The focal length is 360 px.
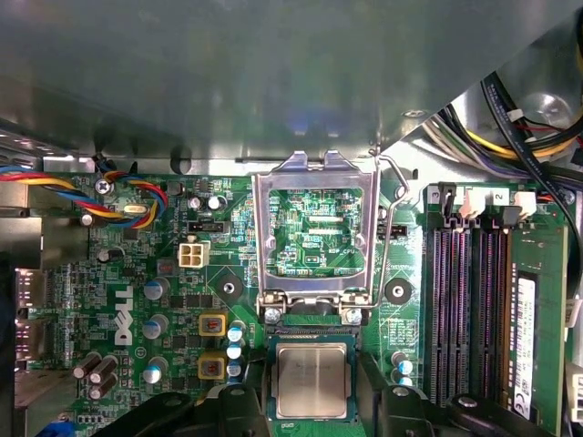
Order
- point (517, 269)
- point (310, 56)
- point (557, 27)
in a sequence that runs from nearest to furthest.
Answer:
point (310, 56) < point (517, 269) < point (557, 27)

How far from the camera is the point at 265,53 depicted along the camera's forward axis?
0.199ft

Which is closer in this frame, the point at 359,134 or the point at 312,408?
the point at 359,134

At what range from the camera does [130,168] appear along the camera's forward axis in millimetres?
163

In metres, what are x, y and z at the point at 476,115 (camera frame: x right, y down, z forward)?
(0.083, -0.049, 0.161)

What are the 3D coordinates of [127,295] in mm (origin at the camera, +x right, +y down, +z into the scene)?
(-73, 32, 158)

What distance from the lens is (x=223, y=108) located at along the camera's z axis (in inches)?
3.60

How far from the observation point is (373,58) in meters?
0.062

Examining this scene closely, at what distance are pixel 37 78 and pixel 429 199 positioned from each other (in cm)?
14.4

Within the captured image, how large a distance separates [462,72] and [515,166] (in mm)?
104

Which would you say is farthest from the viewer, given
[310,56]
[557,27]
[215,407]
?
[557,27]

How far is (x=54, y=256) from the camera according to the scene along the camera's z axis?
0.135 m

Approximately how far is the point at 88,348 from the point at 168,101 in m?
0.126

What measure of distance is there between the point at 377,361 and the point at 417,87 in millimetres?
125

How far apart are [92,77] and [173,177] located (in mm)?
88

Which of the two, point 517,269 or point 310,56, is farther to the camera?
point 517,269

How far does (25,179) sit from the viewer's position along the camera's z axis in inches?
3.27

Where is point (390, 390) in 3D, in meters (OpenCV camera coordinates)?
(0.032, 0.054, 0.116)

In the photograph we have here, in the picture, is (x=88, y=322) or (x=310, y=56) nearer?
(x=310, y=56)

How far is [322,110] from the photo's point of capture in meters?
0.092

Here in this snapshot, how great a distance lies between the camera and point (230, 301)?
15.9 cm

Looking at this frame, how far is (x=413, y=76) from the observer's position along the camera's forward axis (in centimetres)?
6.9

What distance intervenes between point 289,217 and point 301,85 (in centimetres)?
8.9
